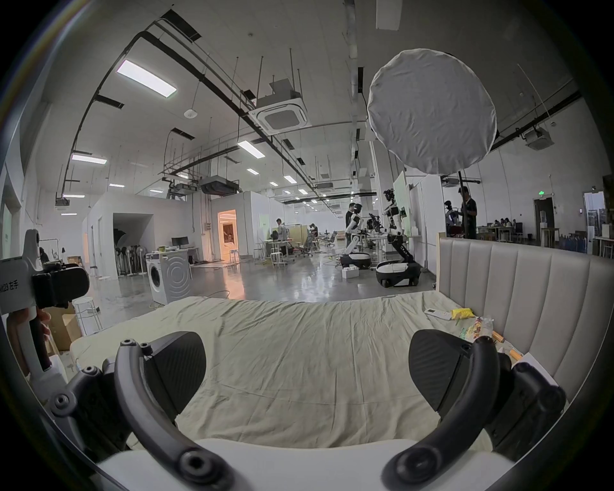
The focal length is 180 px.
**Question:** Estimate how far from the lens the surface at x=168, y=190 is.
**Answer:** 246.4 in

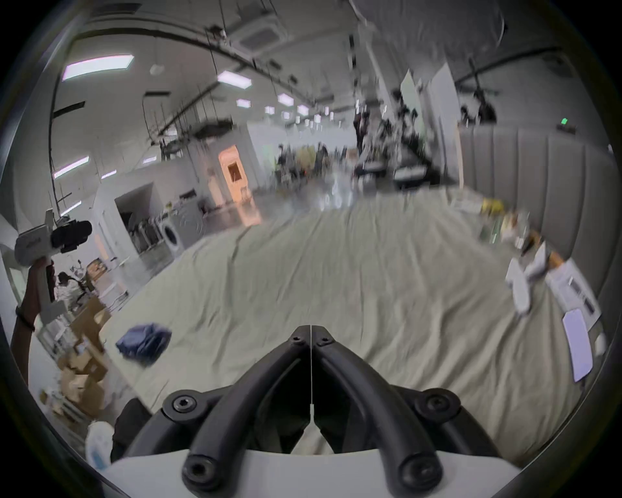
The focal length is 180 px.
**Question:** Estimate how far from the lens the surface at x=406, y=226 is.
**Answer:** 24.0 in

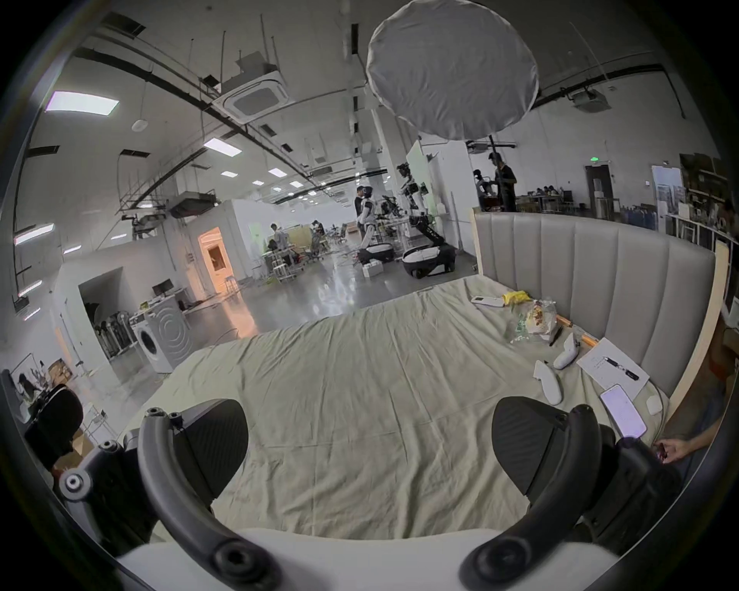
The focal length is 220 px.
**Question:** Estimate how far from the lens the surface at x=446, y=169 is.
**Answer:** 116.3 in

